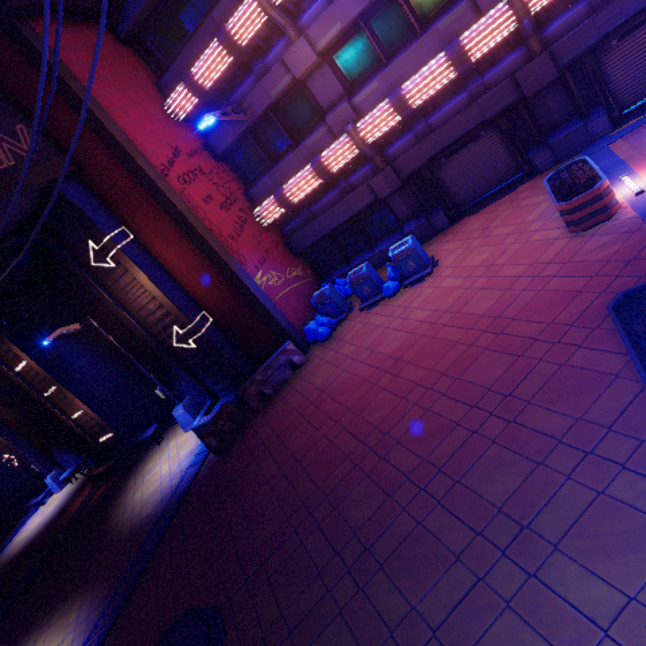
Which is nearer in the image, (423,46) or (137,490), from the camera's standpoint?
(423,46)

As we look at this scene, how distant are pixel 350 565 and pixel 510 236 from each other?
9.48m

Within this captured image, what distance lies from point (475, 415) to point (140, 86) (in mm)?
14721

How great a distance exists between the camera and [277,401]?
13.6m

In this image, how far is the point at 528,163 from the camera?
14.4m

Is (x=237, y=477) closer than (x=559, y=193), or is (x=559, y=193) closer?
(x=559, y=193)

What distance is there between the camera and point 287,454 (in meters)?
10.7

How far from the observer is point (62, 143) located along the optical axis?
1307 cm

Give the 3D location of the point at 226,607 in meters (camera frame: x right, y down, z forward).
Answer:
(-1.84, 5.42, 7.81)

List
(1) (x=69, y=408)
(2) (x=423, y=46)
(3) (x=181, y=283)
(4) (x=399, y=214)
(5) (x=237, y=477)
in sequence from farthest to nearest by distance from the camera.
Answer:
(1) (x=69, y=408) > (4) (x=399, y=214) > (3) (x=181, y=283) > (2) (x=423, y=46) > (5) (x=237, y=477)

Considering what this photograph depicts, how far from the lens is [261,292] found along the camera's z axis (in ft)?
48.0

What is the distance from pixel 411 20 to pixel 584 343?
35.5 feet

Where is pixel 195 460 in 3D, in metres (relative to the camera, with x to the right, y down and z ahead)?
(-4.28, 4.65, 13.97)

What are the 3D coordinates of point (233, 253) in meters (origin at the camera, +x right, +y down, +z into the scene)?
(-3.08, -2.32, 14.62)

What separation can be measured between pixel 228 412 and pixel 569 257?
10.3 m

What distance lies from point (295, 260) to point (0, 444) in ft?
70.4

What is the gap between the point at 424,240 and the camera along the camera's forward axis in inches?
631

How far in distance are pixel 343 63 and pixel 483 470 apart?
43.1ft

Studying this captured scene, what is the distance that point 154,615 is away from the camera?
8996mm

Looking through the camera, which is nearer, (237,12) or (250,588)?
(250,588)

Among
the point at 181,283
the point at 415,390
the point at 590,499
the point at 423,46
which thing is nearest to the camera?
the point at 590,499

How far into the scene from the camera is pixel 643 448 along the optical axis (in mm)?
5521

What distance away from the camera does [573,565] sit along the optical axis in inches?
195
